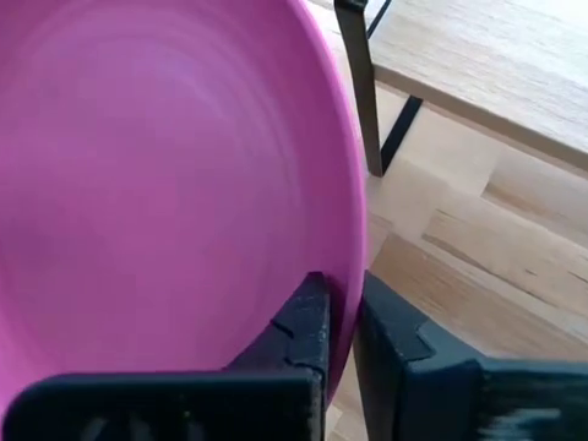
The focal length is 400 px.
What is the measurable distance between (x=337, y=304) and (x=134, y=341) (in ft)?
0.34

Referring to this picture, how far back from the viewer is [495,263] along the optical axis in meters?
0.27

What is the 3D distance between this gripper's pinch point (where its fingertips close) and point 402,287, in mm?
185

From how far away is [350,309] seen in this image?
0.09 m

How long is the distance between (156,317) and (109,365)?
0.100ft

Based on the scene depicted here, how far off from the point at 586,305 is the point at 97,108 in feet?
1.00

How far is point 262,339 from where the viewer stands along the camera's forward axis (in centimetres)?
6.8

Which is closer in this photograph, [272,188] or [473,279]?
[272,188]

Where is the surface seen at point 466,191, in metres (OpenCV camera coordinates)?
(0.124, -0.021, 0.284)

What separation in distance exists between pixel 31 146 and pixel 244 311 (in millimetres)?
115

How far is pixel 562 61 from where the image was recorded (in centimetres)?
14.3

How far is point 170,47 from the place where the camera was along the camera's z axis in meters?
0.14

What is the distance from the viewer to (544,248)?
0.881ft

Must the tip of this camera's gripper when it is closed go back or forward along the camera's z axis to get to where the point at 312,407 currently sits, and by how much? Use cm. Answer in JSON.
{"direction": "back", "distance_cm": 7.4}

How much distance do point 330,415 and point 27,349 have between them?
7.53 inches

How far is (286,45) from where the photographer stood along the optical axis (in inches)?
4.27

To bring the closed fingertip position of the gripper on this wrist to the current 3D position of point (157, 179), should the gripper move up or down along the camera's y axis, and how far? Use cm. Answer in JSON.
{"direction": "up", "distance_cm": 3.4}

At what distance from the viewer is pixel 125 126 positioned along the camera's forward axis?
15.0 centimetres

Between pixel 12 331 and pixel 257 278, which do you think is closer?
pixel 257 278

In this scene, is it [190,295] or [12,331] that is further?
[12,331]

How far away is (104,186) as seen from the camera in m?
0.16

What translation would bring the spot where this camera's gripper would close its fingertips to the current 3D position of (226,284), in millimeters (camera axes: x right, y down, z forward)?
(-36, 4, 30)

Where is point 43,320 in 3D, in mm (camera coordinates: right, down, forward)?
(-108, 43, 171)

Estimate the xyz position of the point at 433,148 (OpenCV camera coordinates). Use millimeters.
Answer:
(103, -53, 293)

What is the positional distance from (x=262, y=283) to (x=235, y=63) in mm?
71

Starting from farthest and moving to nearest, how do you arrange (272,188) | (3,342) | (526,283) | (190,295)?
(526,283) > (3,342) > (190,295) > (272,188)

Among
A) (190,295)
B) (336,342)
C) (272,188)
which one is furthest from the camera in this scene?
(190,295)
